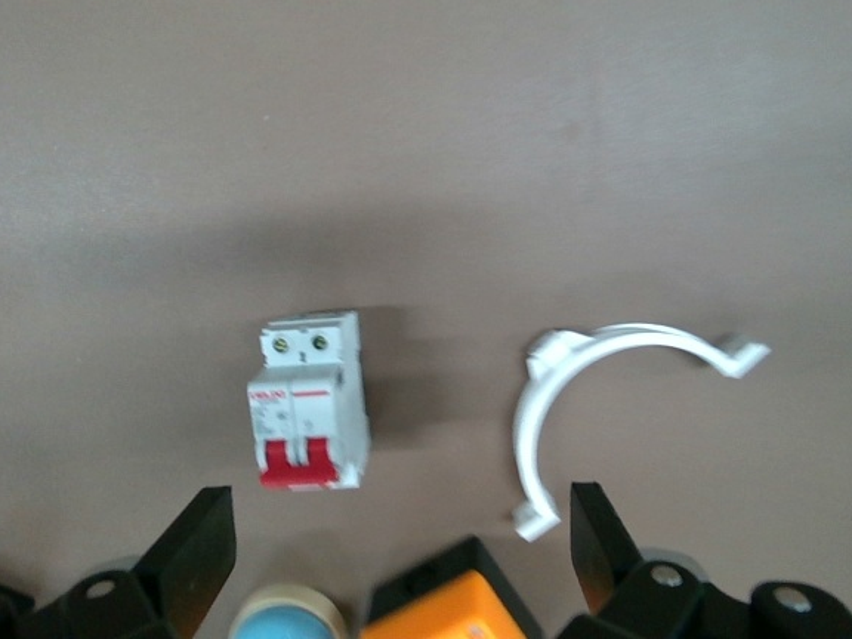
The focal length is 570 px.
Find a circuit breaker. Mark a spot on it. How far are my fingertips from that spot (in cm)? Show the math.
Where the fingertips would meet: at (402, 494), depth ≈ 16.4 cm
Circuit breaker: at (306, 395), depth ≈ 23.5 cm
Ahead = object depth − fingertip depth = 23.5 − 16.4 = 7.1 cm
Right of the fingertips ≈ -4.4 cm
Down from the fingertips ≈ -1.5 cm
Straight-line distance = √(ahead² + right² + down²) = √(7.1² + (-4.4)² + (-1.5)²) = 8.5 cm
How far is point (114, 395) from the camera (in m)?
0.30
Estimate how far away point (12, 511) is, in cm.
32.0
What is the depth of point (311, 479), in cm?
23.5
